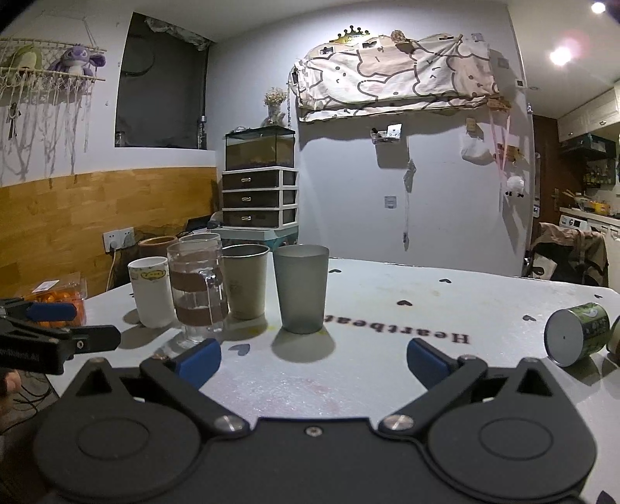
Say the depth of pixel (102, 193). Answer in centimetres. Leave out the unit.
94.3
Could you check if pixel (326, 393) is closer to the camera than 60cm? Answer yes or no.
Yes.
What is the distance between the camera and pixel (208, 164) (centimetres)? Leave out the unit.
153.3
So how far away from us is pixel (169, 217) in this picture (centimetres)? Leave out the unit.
131.5
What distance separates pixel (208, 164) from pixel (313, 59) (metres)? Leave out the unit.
0.842
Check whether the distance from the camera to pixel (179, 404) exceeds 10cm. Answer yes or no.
No.
